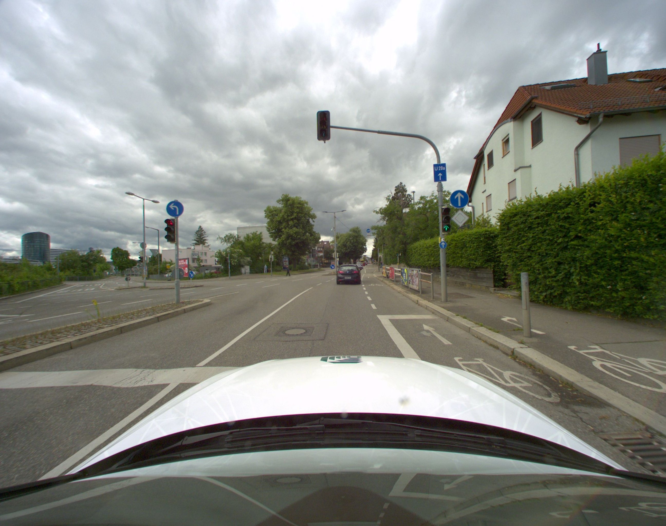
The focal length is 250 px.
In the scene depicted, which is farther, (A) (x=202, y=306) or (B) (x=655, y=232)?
(A) (x=202, y=306)

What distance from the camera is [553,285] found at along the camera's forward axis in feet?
21.3

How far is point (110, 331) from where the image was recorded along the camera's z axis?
5601mm

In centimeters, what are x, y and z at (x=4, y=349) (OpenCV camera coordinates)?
(-567, 147, 424)

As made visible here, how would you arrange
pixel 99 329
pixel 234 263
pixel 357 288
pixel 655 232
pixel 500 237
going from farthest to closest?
pixel 234 263 → pixel 357 288 → pixel 500 237 → pixel 99 329 → pixel 655 232

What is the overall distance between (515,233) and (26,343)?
38.1 ft

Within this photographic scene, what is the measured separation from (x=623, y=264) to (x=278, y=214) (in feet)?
153

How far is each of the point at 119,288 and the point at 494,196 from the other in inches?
1244

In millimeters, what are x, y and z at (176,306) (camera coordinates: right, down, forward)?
(-5384, 1494, 8346)

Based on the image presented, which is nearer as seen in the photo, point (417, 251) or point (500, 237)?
point (500, 237)

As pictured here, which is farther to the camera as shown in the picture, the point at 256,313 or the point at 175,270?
the point at 175,270

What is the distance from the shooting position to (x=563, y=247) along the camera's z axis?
19.9ft

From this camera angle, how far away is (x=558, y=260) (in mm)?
6116

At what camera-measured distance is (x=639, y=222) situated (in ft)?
14.6

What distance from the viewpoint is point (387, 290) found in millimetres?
13394

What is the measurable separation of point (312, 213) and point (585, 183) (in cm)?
4535

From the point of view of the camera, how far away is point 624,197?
15.4ft

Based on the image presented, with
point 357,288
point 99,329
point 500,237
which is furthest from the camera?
point 357,288

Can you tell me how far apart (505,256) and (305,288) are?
10335 millimetres

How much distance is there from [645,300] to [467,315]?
3.04 meters

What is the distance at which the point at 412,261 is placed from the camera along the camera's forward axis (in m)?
20.4

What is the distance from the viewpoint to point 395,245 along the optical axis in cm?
2249

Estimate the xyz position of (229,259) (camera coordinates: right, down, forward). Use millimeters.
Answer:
(-16398, -284, 37644)
